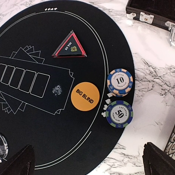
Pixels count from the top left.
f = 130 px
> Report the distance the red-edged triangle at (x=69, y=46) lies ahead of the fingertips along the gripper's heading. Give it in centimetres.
19.1 centimetres
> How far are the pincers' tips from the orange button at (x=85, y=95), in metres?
0.126 metres
